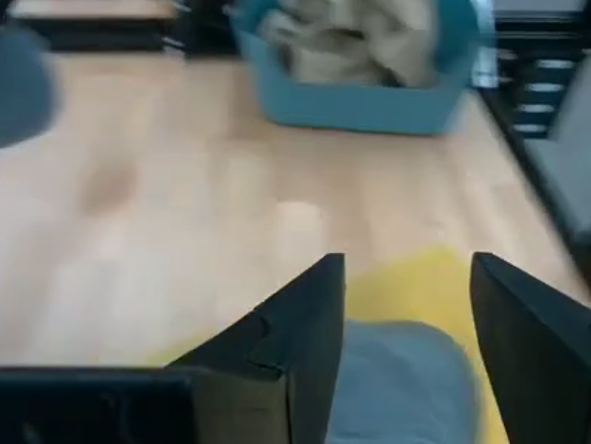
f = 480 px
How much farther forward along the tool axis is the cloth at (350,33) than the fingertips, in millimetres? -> 445 mm.
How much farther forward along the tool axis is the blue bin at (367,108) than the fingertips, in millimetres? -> 447 mm.
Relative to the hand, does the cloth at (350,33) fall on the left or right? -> Left.
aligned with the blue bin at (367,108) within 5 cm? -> Yes.
